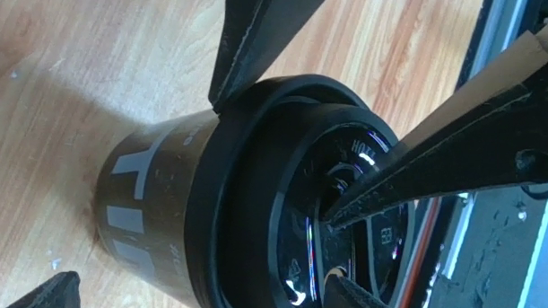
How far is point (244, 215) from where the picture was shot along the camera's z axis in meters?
0.155

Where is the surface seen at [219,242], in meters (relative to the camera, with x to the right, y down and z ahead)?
(-0.015, 0.024, 0.158)

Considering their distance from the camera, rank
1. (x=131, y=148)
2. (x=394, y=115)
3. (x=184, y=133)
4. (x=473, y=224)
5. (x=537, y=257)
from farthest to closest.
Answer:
1. (x=537, y=257)
2. (x=473, y=224)
3. (x=394, y=115)
4. (x=131, y=148)
5. (x=184, y=133)

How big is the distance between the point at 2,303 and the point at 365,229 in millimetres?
136

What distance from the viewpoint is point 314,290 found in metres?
0.165

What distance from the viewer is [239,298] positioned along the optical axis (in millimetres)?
160

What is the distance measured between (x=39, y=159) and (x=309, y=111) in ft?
0.365

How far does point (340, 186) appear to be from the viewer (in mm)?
174

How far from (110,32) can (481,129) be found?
0.169 metres

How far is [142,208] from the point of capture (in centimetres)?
19.0

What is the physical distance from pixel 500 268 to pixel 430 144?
363mm

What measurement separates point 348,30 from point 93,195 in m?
0.176

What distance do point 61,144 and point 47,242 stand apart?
0.039m

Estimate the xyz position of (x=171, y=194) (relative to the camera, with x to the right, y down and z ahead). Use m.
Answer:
(-0.031, 0.012, 0.174)

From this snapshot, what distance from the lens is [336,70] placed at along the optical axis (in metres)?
0.330

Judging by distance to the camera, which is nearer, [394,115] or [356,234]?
[356,234]

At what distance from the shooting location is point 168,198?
0.573 feet

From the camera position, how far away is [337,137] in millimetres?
169

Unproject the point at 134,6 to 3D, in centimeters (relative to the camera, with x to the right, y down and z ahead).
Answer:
(-5.9, -6.1, 24.3)

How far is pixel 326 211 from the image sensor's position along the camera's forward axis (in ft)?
0.557

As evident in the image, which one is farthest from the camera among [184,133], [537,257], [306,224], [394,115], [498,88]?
[537,257]

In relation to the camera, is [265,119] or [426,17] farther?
[426,17]

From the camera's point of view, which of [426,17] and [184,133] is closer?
[184,133]
